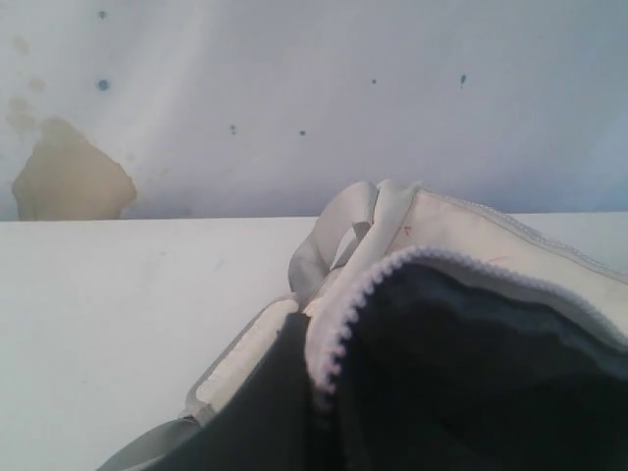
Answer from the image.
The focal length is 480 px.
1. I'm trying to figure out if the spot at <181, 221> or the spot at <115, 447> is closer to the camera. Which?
The spot at <115, 447>
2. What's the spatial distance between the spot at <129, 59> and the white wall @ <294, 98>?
14.2 cm
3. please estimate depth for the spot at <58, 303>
39.9 cm
